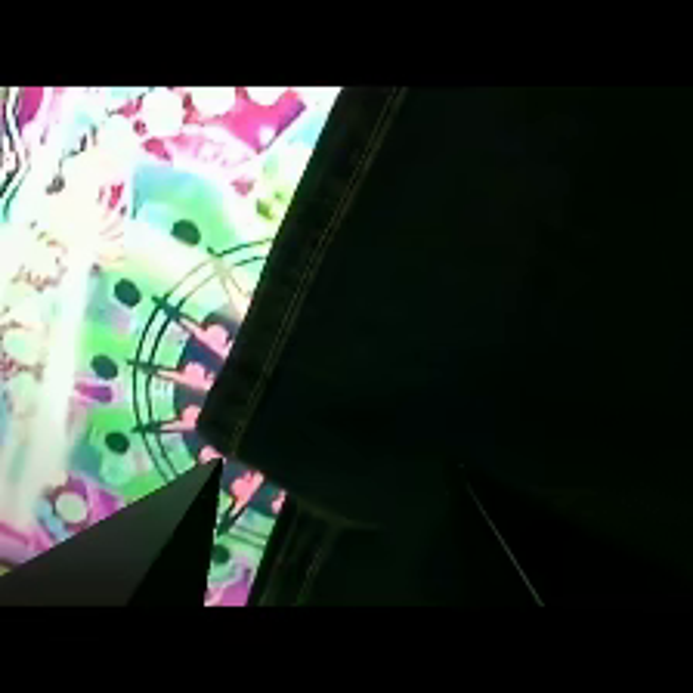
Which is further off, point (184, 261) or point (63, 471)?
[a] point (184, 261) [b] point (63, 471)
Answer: [b] point (63, 471)
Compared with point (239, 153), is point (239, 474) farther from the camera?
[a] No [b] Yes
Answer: [b] Yes
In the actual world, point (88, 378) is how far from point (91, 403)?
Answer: 1.3 centimeters
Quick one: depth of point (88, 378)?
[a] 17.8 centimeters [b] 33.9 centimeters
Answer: [b] 33.9 centimeters
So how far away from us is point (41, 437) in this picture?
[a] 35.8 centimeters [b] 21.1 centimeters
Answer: [a] 35.8 centimeters
